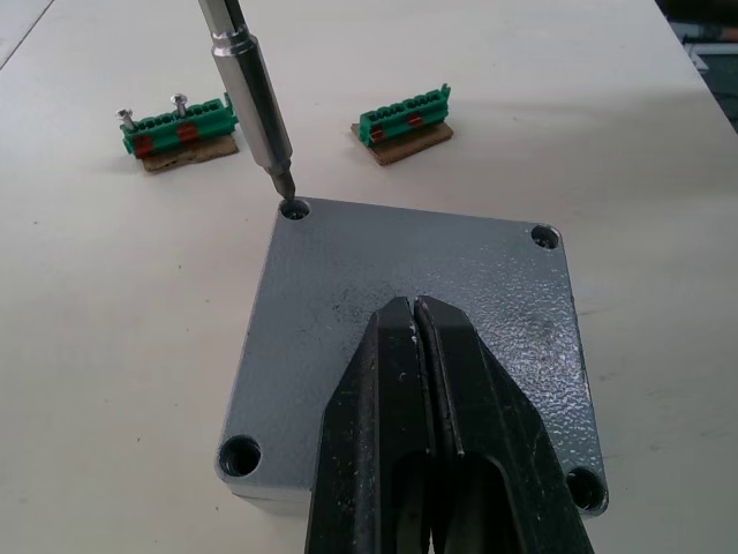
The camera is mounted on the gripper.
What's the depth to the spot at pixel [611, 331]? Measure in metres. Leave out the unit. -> 0.158
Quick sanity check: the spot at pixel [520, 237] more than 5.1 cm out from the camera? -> Yes.
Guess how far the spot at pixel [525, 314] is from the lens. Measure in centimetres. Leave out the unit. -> 10.8
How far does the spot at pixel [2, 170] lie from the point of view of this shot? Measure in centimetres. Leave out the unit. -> 19.0
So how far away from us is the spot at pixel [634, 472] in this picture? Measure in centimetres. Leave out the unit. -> 13.2
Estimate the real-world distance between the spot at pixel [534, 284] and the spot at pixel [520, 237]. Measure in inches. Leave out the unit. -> 0.6
